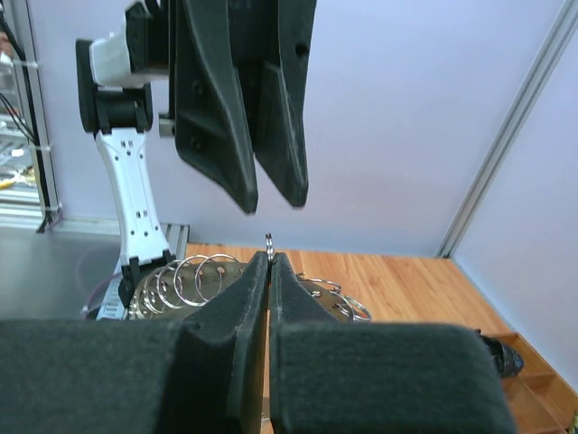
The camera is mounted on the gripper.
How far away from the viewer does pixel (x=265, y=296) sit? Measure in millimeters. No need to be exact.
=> It's about 105 mm away.
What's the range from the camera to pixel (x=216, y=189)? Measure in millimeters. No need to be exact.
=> That's 815 mm.
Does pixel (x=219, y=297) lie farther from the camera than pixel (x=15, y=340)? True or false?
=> True
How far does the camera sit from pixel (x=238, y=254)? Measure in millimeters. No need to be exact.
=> 815 mm from the camera.
